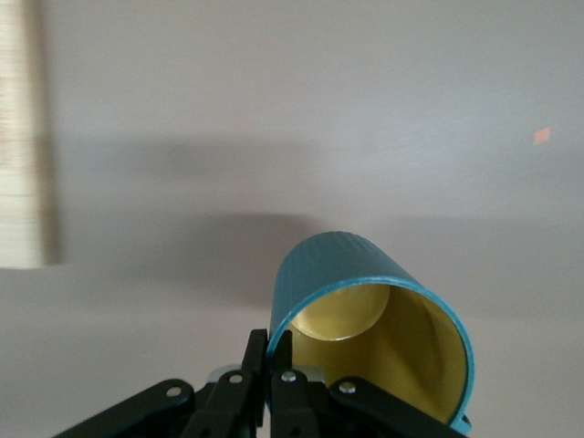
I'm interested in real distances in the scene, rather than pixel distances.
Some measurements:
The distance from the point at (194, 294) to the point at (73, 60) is 22.1 cm.
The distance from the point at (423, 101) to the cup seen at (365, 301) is 17.4 cm.
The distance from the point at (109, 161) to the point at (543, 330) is 42.0 cm.
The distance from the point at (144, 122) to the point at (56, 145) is 8.0 cm.
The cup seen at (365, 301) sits 22.1 cm from the camera.
